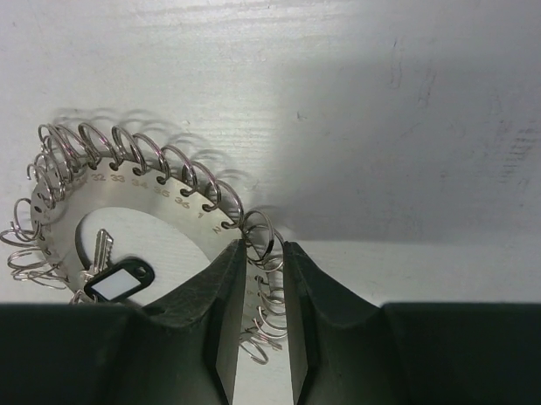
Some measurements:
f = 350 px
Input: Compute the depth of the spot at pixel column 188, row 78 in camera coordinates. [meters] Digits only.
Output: 0.125
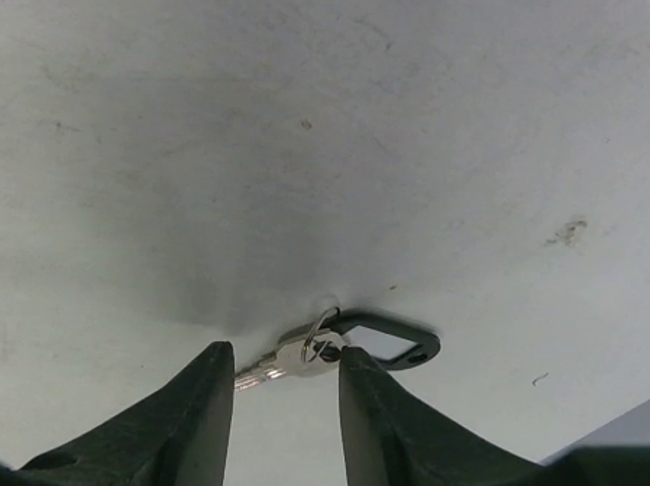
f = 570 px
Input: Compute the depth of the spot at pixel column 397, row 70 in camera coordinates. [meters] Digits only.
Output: 0.106
